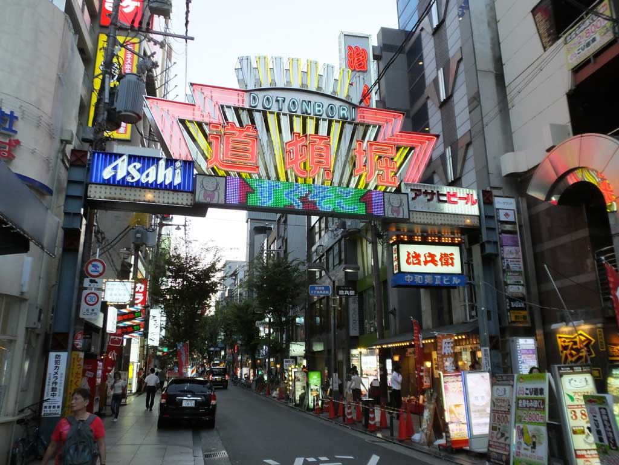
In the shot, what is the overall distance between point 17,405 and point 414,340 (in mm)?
11075

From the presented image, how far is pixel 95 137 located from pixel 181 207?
3.02 meters

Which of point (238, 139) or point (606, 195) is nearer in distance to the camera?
point (606, 195)

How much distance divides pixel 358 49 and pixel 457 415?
27215mm

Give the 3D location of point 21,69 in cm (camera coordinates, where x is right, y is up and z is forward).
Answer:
(-653, 369, 1106)

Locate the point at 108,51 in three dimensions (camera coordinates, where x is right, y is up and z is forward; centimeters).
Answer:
(-555, 500, 1347)

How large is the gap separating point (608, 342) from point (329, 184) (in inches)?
379

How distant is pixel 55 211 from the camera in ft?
41.9

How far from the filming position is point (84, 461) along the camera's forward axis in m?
5.18

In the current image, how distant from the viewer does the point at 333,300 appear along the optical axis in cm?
2623

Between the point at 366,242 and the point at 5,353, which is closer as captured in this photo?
the point at 5,353

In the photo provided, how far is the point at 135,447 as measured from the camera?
12.2m

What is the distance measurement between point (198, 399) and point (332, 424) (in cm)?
520

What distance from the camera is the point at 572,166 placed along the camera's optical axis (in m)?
13.8

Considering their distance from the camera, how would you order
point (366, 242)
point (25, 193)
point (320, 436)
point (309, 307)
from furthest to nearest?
point (309, 307), point (366, 242), point (320, 436), point (25, 193)

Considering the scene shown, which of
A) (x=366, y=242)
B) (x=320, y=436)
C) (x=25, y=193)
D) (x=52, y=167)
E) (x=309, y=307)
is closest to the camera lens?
(x=25, y=193)

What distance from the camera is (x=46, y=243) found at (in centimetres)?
895

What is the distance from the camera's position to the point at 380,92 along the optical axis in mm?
29766

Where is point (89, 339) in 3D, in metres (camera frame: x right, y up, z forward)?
(-8.17, -3.99, 18.12)

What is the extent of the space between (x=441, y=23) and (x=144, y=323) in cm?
2749

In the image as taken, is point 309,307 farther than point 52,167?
Yes

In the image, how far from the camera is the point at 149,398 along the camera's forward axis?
22.0m

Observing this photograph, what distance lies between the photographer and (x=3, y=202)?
21.8 feet
